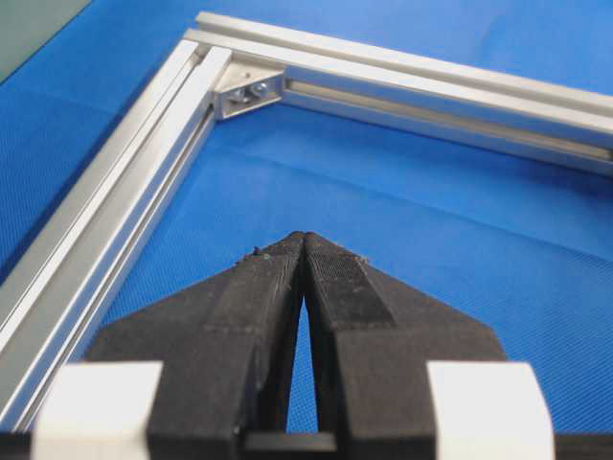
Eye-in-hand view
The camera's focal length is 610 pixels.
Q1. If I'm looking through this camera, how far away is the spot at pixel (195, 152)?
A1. 30.4 cm.

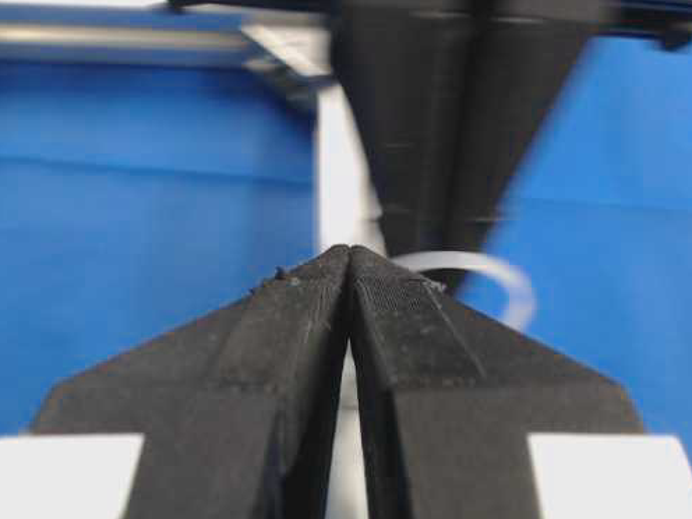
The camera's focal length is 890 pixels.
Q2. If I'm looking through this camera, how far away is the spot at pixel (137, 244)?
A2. 29.2 cm.

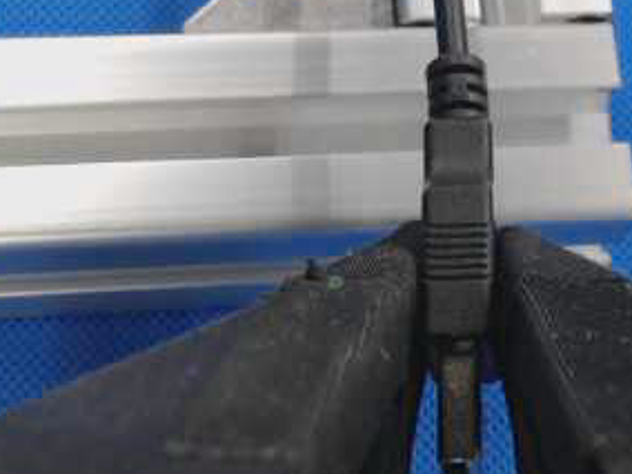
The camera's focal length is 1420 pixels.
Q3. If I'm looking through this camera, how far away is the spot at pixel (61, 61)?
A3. 18.9 cm.

